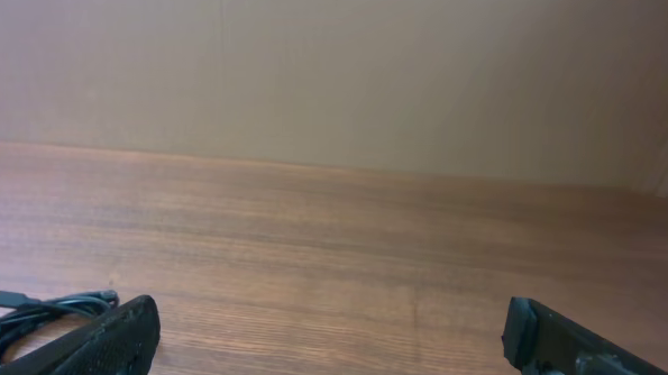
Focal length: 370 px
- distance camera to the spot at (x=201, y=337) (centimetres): 30.8
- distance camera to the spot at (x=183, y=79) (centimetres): 58.4
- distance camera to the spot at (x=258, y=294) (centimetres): 35.4
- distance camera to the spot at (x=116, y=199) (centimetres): 49.8
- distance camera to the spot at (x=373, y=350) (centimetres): 30.4
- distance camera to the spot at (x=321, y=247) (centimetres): 42.6
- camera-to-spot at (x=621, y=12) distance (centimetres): 48.9
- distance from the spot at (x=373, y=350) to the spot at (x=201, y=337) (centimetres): 14.4
